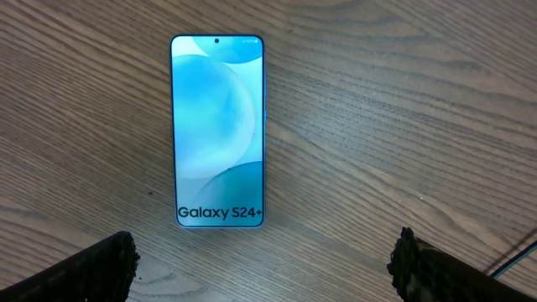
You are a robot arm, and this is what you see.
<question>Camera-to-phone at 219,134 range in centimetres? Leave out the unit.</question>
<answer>22.3</answer>
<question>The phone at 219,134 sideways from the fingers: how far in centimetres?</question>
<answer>left: 4.0</answer>
